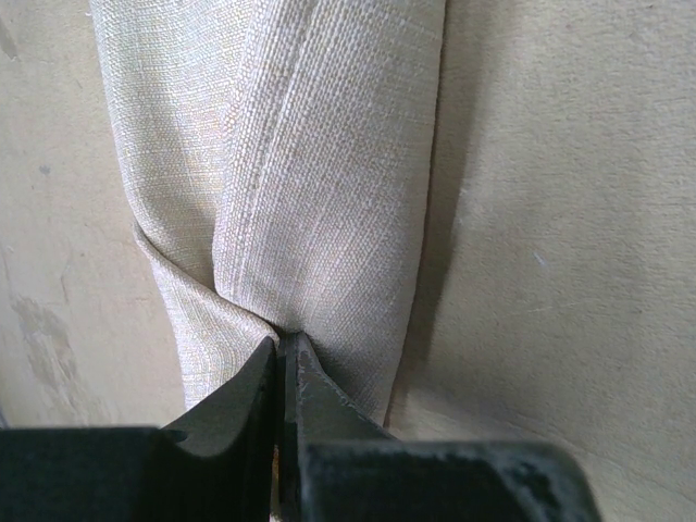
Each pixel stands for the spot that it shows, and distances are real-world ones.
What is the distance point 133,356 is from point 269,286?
0.139m

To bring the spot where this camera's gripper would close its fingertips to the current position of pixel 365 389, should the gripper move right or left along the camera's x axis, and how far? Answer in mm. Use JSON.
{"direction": "right", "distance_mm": 24}

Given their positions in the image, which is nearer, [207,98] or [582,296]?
[582,296]

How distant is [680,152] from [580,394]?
5.7 cm

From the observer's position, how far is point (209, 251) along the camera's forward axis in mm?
151

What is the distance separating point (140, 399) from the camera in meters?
0.243

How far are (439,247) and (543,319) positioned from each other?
30mm

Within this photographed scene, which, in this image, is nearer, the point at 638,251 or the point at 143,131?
the point at 638,251

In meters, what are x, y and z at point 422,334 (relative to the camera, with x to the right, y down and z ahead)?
(0.021, 0.021, 0.133)

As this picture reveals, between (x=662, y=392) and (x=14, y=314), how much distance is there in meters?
0.372

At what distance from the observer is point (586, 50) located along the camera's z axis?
0.093m

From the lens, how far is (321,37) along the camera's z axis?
0.102 meters

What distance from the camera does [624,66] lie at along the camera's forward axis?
0.090 metres

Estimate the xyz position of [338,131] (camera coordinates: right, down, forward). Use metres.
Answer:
(-0.002, -0.030, 0.110)

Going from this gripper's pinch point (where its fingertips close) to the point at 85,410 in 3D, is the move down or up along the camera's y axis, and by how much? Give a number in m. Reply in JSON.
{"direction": "down", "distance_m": 0.072}

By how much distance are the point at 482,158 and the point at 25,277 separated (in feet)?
0.967

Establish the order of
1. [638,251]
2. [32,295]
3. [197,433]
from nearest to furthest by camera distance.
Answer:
[197,433] < [638,251] < [32,295]

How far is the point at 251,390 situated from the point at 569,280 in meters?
0.074

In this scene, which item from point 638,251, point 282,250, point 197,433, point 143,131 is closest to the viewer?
point 197,433

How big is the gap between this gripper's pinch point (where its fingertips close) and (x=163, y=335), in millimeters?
91

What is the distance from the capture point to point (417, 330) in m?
0.134

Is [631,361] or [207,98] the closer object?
[631,361]

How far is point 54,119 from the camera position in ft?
0.671

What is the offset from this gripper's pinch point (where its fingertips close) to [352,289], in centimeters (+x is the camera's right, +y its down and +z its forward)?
(2.0, -1.9, -2.0)

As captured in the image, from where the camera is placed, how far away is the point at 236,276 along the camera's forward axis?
134 millimetres

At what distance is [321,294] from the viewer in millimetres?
130

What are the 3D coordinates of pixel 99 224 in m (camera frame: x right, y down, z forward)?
(-0.117, -0.017, 0.210)
